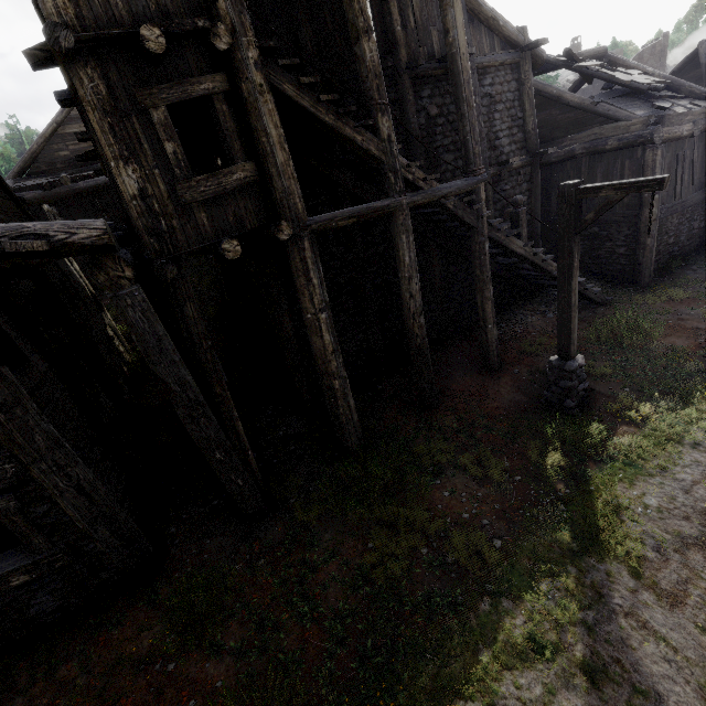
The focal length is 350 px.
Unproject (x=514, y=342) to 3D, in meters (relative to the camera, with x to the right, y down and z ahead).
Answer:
(5.14, -0.33, 11.23)

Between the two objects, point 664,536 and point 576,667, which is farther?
point 664,536

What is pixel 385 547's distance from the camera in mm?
5730

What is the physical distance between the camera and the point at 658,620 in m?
4.19

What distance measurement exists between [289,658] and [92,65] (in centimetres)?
802

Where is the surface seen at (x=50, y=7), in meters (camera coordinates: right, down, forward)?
(-3.74, -4.27, 4.36)

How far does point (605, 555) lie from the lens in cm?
498

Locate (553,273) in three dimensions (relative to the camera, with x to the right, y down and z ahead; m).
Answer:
(5.88, -2.35, 10.38)

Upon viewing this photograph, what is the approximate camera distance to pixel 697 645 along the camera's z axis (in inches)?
155

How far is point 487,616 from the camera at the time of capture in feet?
15.2

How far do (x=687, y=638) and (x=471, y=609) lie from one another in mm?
2335

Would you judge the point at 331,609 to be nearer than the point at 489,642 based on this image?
No

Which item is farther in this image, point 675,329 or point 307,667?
point 675,329

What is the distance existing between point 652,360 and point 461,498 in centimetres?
674

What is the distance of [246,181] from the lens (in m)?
5.86

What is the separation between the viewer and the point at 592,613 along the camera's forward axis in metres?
4.36

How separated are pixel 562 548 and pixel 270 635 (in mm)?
4359

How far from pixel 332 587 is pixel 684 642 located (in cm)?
430

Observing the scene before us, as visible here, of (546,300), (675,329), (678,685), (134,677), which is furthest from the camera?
(546,300)

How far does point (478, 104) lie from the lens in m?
10.2

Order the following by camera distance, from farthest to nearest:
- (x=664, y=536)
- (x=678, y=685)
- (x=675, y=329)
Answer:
1. (x=675, y=329)
2. (x=664, y=536)
3. (x=678, y=685)

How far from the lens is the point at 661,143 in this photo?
11.8m

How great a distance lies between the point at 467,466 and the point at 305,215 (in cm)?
575
